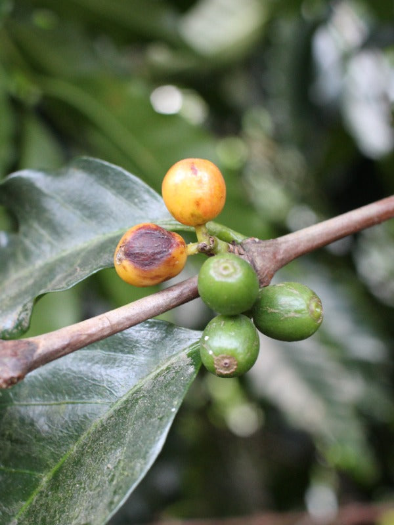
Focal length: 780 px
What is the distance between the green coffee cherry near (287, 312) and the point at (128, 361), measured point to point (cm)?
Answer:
3.7
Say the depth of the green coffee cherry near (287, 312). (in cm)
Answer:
15.7
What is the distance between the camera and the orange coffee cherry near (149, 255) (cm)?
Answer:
15.9
